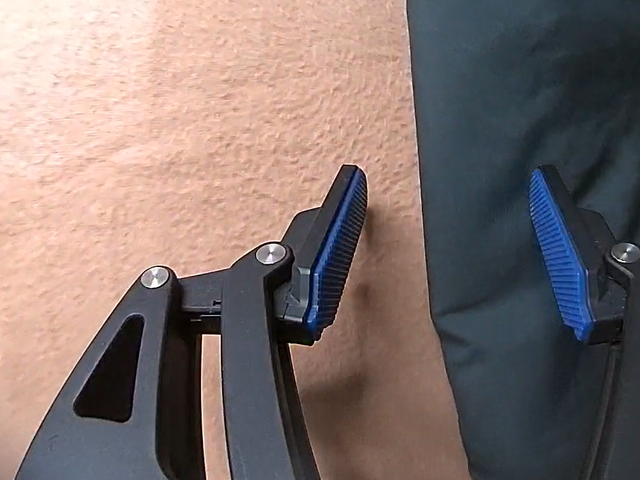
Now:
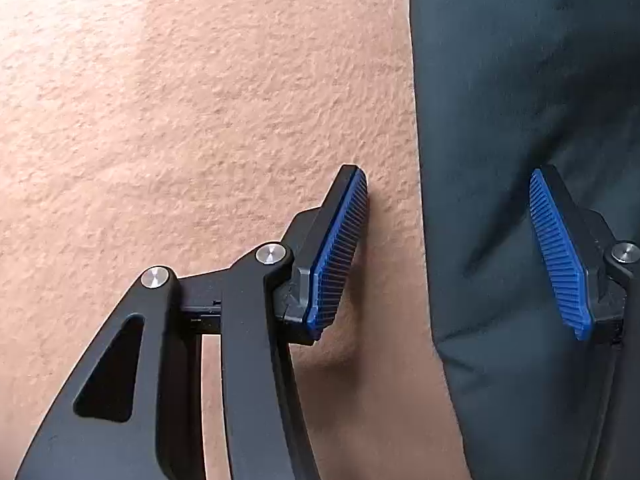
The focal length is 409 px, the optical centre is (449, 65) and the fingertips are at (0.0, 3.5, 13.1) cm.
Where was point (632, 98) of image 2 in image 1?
[624, 85]
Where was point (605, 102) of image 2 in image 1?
[597, 88]
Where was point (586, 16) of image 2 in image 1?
[574, 4]
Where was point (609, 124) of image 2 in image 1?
[603, 111]
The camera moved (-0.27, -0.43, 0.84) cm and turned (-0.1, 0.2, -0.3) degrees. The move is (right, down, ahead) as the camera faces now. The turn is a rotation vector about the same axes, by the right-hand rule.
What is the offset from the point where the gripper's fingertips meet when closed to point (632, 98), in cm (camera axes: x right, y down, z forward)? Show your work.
In image 1: (624, 85)
Lens distortion: too large to triangulate
Estimated depth: about 14.5 cm
Right of the camera: about 7.0 cm
Down from the camera: about 1.3 cm
From the fingertips = (right, down, depth) - fingertips = (7.0, 1.3, 14.5) - (0.0, 3.5, 13.1) = (7.0, -2.2, 1.4) cm
Between the fingers? no
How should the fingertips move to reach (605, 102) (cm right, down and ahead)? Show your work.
In image 1: (597, 88)
Lens distortion: too large to triangulate
Estimated depth: about 13.9 cm
Right of the camera: about 5.6 cm
Down from the camera: about 1.3 cm
From the fingertips = (right, down, depth) - fingertips = (5.6, 1.3, 13.9) - (0.0, 3.5, 13.1) = (5.6, -2.2, 0.8) cm
Between the fingers? no
